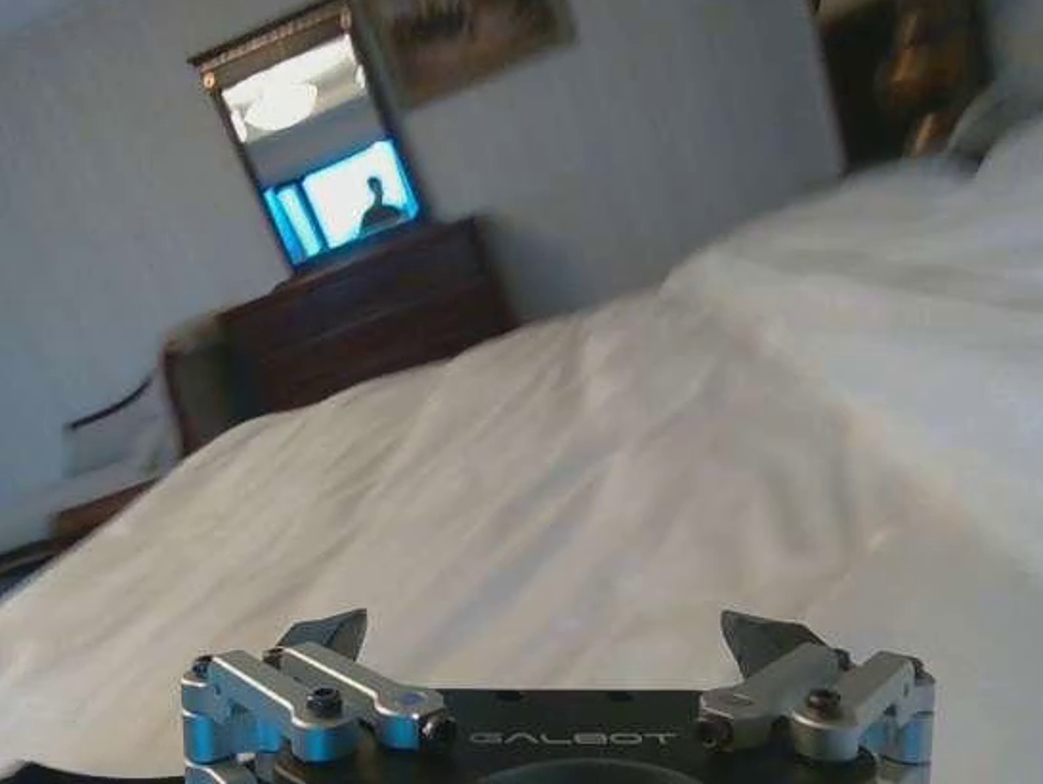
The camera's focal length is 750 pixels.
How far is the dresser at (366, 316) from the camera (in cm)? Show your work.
Physical size ≈ 115.4 cm
Opposite edges: (235, 367), (491, 269)
Apparent size = √((491 − 235)² + (367 − 269)²) = 274 px
Depth = focal length × physical size ÷ apparent size = 750 × 115.4 ÷ 274 = 315.9 cm
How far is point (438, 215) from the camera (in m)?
3.36
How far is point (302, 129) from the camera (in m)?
3.23
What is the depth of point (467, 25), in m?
3.10
